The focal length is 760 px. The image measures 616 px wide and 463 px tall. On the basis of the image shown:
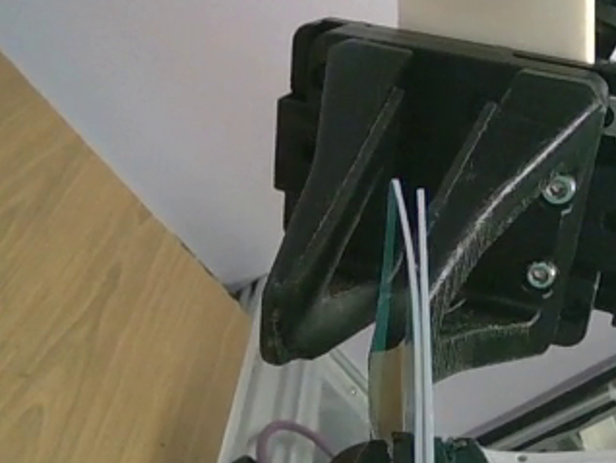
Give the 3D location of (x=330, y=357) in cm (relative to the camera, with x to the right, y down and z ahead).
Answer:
(2.3, 11.8, 72.2)

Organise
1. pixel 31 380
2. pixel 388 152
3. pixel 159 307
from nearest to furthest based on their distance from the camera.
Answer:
pixel 388 152, pixel 31 380, pixel 159 307

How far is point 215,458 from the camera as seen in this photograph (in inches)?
20.45

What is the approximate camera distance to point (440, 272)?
0.126 m

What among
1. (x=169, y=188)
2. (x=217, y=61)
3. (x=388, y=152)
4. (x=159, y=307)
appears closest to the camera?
(x=388, y=152)

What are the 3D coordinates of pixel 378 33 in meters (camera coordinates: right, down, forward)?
(0.017, -0.048, 0.184)

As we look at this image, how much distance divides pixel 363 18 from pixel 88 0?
202 mm

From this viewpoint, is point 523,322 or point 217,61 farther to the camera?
point 217,61

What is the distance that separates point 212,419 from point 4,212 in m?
0.190

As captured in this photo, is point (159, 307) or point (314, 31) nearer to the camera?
point (314, 31)

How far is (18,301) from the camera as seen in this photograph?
449 millimetres

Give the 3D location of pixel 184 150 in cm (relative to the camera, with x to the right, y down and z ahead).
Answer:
(-9.8, -6.6, 63.8)

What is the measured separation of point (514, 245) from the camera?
0.168 metres

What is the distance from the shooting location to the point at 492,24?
0.177 meters

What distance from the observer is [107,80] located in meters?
0.611

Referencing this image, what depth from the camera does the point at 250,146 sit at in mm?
633

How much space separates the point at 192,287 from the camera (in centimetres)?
60.3

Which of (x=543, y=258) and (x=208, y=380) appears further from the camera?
(x=208, y=380)

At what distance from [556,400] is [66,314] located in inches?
19.32

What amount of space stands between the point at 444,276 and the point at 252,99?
0.502 m

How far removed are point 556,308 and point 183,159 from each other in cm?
50.1

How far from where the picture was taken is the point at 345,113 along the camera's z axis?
0.157m

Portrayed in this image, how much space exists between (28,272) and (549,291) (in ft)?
1.199
